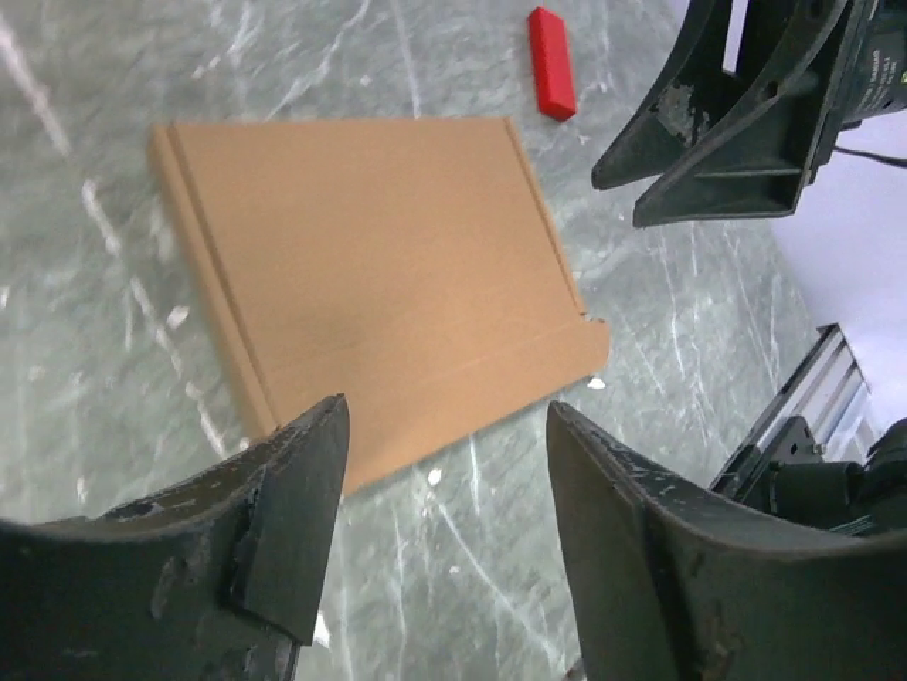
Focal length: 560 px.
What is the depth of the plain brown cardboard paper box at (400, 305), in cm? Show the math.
Actual span ≈ 16.0 cm
Edge pixels: (336, 120), (449, 443)
Apparent span = √((449 - 336)² + (443 - 120)²) = 342 px
Depth = focal length · actual span / apparent span = 560 · 16.0 / 342 = 26.2 cm
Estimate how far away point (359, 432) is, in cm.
23.0
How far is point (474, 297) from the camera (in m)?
0.284
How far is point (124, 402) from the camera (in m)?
0.212
